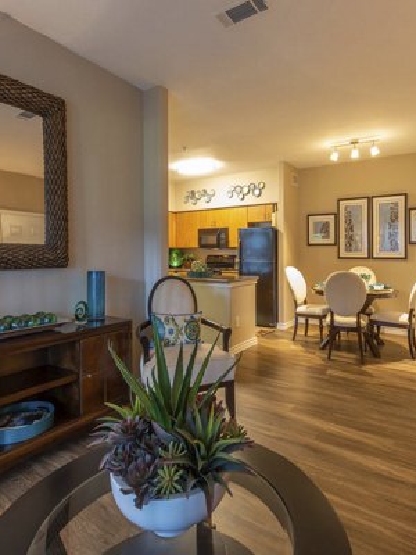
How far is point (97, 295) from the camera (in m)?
2.518
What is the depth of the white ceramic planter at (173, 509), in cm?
82.7
